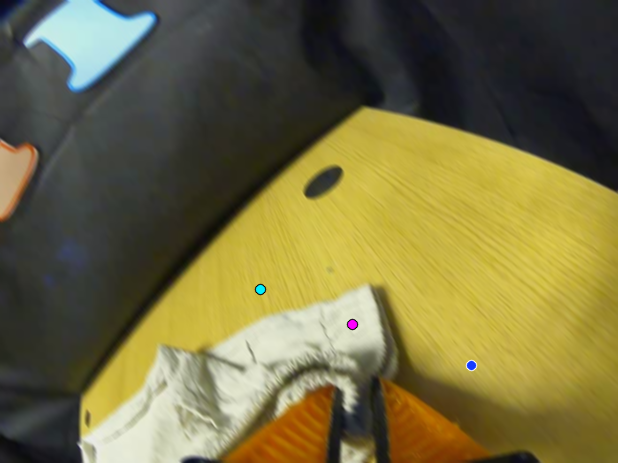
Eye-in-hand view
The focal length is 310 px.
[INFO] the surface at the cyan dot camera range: 28 cm
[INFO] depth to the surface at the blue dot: 13 cm
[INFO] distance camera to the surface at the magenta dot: 18 cm
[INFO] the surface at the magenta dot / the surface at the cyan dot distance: 13 cm
